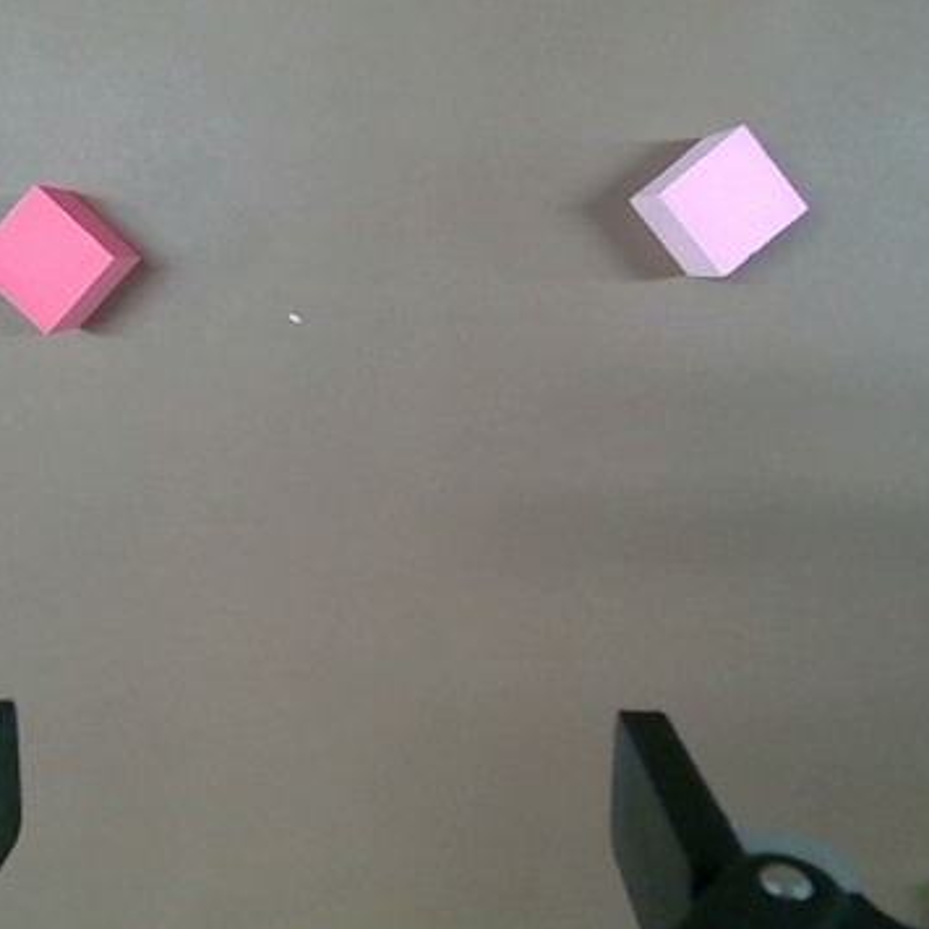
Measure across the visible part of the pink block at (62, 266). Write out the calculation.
True size ≈ 6.8 cm
Opposite edges: (9, 216), (100, 301)
Apparent size = sqrt((100 - 9)^2 + (301 - 216)^2) = 125 px
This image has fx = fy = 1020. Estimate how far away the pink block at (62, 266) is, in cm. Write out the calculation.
Depth = focal length * true size / apparent size = 1020 * 6.8 / 125 = 55.5 cm
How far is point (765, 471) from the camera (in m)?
0.636
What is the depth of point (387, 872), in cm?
66.3
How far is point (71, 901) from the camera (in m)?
0.665
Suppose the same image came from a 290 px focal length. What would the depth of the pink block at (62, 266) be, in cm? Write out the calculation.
Depth = focal length * true size / apparent size = 290 * 6.8 / 125 = 15.8 cm
